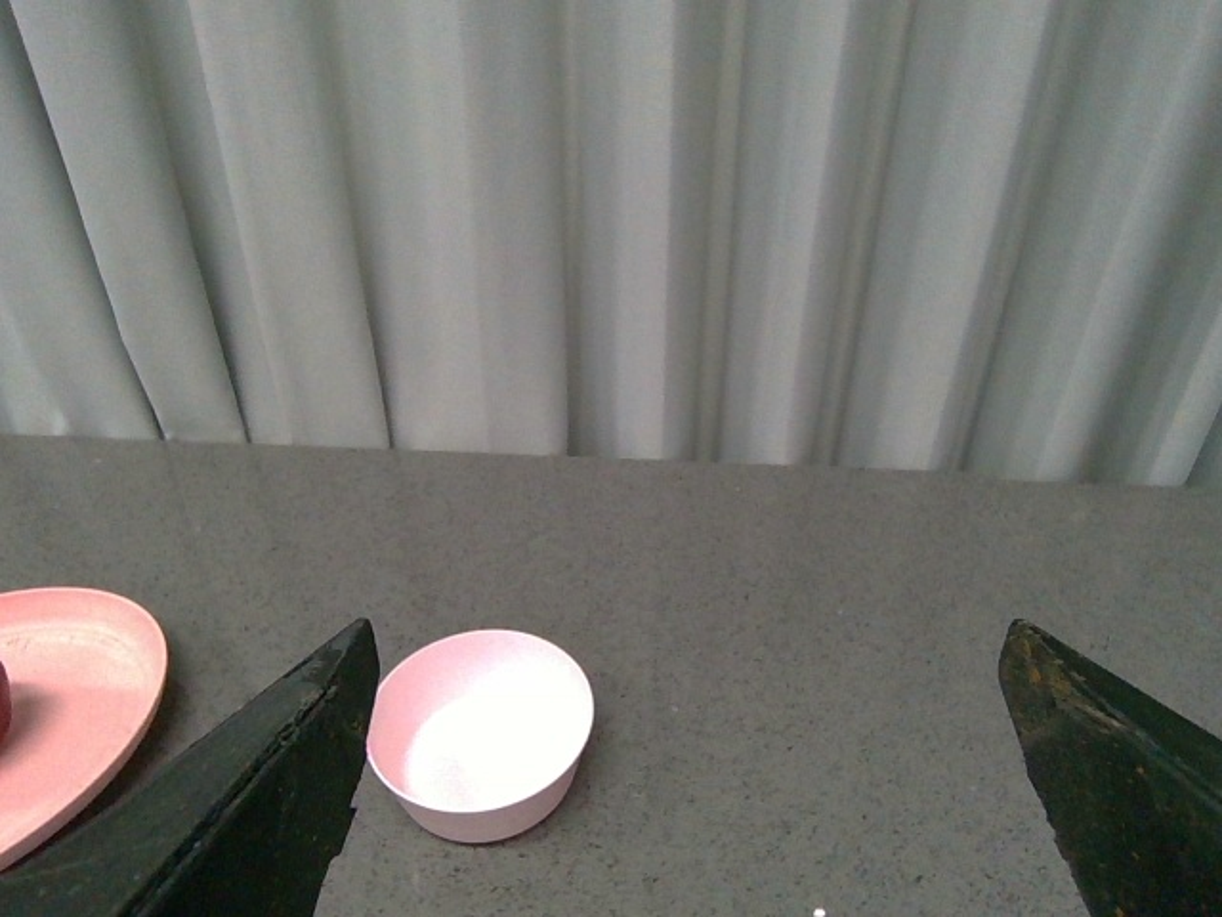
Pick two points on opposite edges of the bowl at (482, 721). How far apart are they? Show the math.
Actual size ≈ 12.2 cm
Opposite edges: (442, 835), (511, 630)
Size in the image = √((511 - 442)² + (835 - 630)²) = 216 px
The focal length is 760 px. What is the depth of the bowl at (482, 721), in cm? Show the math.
Distance from the camera = focal length · actual size / size in the image = 760 · 12.2 / 216 = 42.9 cm
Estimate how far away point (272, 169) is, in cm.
59.4
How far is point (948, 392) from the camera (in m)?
0.69
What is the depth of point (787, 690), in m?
0.48
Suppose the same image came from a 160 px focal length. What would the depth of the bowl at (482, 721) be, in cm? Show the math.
Distance from the camera = focal length · actual size / size in the image = 160 · 12.2 / 216 = 9.0 cm
